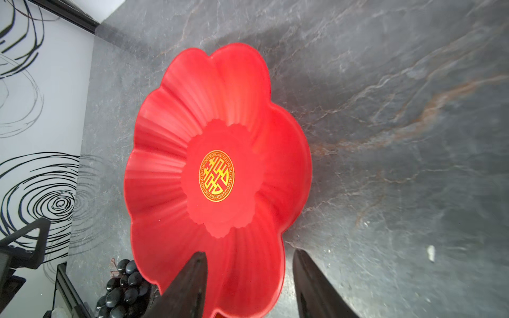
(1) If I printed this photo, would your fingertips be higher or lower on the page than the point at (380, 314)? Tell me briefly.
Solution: In the photo, the fingertips appear higher than the point at (380, 314).
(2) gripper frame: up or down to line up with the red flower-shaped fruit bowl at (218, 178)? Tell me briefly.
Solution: Shift down.
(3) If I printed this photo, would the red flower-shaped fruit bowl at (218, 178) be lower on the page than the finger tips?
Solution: No.
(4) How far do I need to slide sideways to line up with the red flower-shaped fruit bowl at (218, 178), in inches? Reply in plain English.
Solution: For the red flower-shaped fruit bowl at (218, 178): 1.4 inches to the left.
